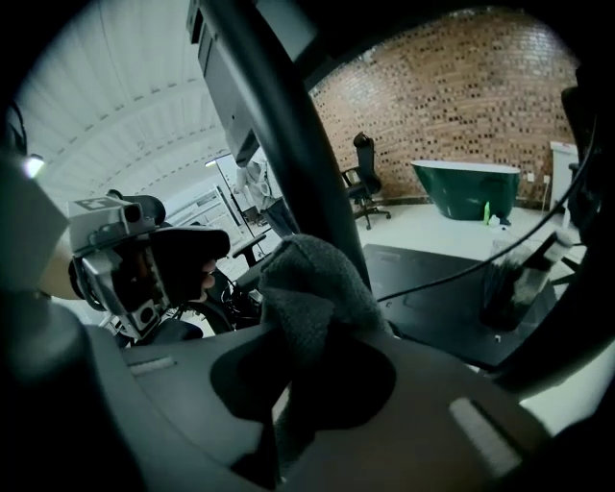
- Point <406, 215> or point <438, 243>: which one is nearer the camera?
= point <438, 243>
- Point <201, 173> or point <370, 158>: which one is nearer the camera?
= point <370, 158>
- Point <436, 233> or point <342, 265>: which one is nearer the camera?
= point <342, 265>
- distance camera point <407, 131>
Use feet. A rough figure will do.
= 5
